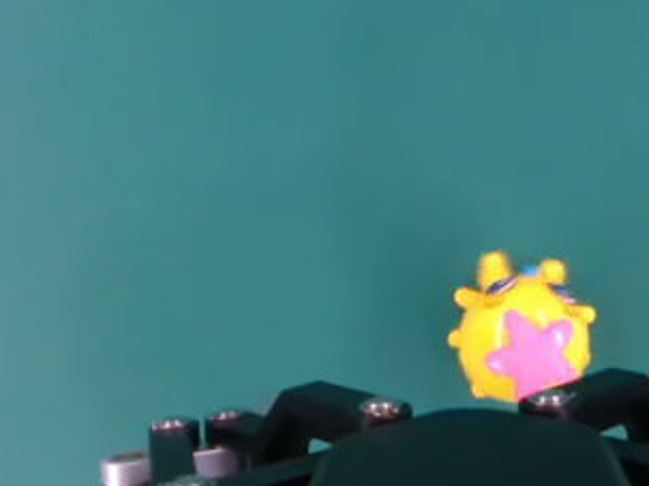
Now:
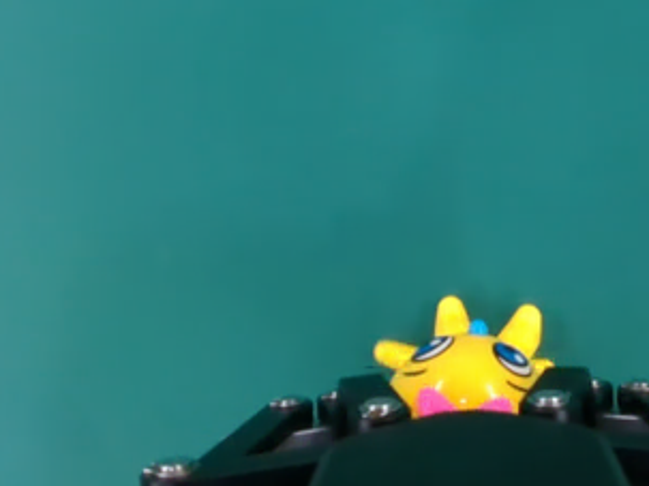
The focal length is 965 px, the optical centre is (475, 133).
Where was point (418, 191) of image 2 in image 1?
[478, 179]
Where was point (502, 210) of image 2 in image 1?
[545, 189]
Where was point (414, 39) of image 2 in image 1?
[463, 59]
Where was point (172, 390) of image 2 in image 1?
[295, 353]
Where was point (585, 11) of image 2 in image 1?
[597, 27]
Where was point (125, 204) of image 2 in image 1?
[241, 209]
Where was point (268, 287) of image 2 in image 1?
[365, 265]
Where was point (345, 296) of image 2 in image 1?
[427, 267]
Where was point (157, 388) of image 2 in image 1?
[283, 353]
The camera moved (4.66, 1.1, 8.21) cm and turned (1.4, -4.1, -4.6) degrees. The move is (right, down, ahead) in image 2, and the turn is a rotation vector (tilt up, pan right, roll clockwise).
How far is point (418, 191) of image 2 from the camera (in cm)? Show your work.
Match in image 1: (478, 179)
Lens distortion: small
Corrected for the turn = (478, 179) rotated by (-1.4, 4.1, 4.6) degrees = (543, 206)
Disparity in x = 543 − 418 = 125 px
Pixels from centre = 543 − 475 = 68 px
Depth = (focal length × move right − pixels from centre × move ahead) ÷ disparity = (965 × 4.66 − 68 × 8.21) ÷ 125 = (4496.9 − 558.28) ÷ 125 = 3938.62 ÷ 125 = 31.5 cm
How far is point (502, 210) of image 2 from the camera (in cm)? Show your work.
Match in image 1: (545, 189)
Lens distortion: small
Corrected for the turn = (545, 189) rotated by (-1.4, 4.1, 4.6) degrees = (609, 221)
Disparity in x = 609 − 502 = 107 px
Pixels from centre = 609 − 475 = 134 px
Depth = (focal length × move right − pixels from centre × move ahead) ÷ disparity = (965 × 4.66 − 134 × 8.21) ÷ 107 = (4496.9 − 1100.14) ÷ 107 = 3396.76 ÷ 107 = 31.7 cm
